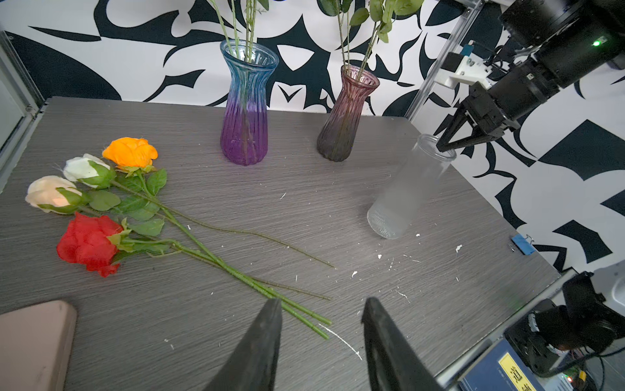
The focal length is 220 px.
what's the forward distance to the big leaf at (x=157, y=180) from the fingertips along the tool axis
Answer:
Still 30.4 cm.
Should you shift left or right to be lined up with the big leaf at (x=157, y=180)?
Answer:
The big leaf at (x=157, y=180)? left.
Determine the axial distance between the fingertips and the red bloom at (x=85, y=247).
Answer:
About 15.0 cm, forward only.
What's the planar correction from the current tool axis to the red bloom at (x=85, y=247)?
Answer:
It's 29.2 cm to the left and 9.8 cm down in the gripper's frame.
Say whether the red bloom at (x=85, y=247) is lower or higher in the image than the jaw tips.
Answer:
In the image, the red bloom at (x=85, y=247) appears higher than the jaw tips.
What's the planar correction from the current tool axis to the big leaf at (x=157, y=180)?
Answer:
In gripper coordinates, pointing the fingers straight at the big leaf at (x=157, y=180) calls for a shift of 29.8 cm to the left and 8.1 cm down.
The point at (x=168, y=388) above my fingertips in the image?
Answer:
No.
